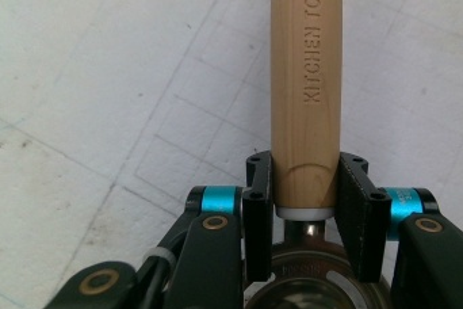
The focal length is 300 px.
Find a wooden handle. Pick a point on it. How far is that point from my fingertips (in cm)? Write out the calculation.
Where the fingertips would meet: at (301, 182), depth: about 11.4 cm
Wooden handle: at (306, 19), depth: about 8.5 cm
Ahead = object depth - fingertip depth = 8.5 - 11.4 = -2.9 cm
Right of the fingertips: about -0.1 cm
Down from the fingertips: about -4.9 cm
Total distance = sqrt(ahead^2 + right^2 + down^2) = sqrt((-2.9)^2 + (-0.1)^2 + (-4.9)^2) = 5.7 cm
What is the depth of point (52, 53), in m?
0.14
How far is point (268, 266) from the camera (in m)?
0.08
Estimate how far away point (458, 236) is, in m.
0.06
